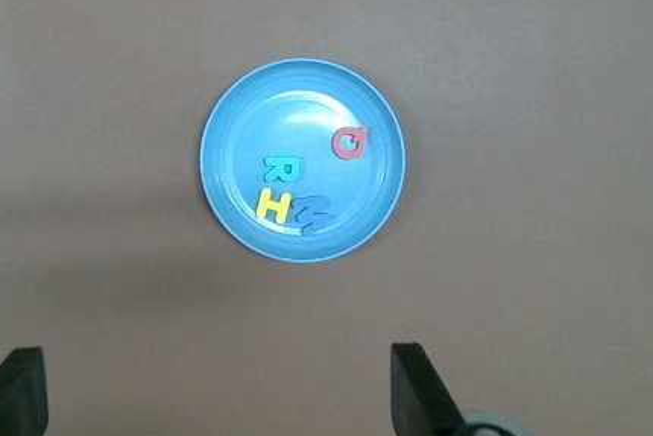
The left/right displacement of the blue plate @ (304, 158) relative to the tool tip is 6.1 centimetres to the right.
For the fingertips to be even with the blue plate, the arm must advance 42.2 centimetres.
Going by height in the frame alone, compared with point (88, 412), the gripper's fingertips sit higher.
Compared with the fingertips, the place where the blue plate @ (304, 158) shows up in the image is higher.
